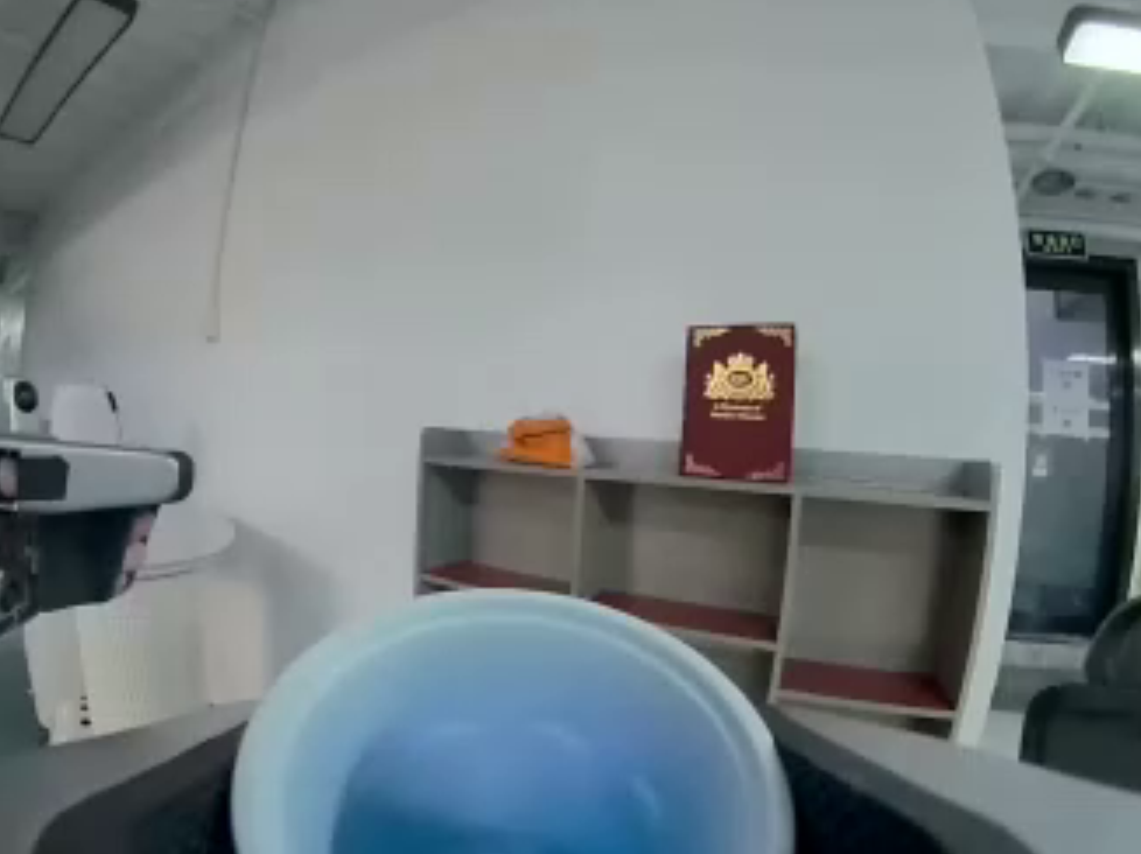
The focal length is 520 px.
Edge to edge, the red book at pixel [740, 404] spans 16.0 centimeters.
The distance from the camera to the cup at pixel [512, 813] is 10.0 centimeters.
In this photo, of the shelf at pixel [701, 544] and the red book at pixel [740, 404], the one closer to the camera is the red book.
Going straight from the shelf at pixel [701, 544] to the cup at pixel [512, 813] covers 79.4 centimeters.
